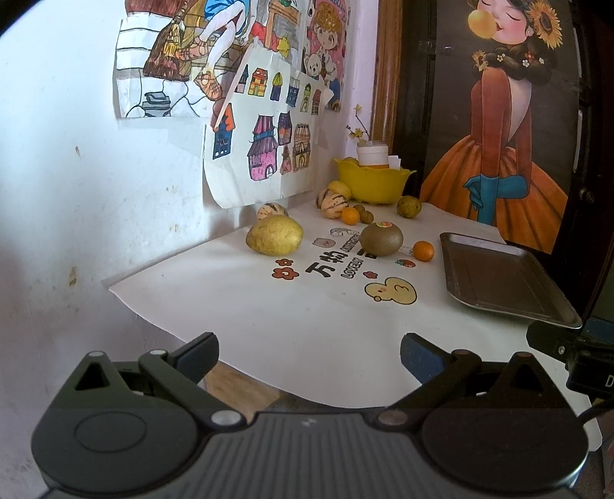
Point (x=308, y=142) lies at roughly 57.9 cm from the camera.
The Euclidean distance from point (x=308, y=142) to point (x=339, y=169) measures 14.9 cm.
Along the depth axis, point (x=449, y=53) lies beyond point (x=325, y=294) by 41.9 cm.
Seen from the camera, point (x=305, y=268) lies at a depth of 35.1 cm.
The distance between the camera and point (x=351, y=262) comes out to 38.1 cm.
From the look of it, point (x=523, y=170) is 76.9 cm from the camera.
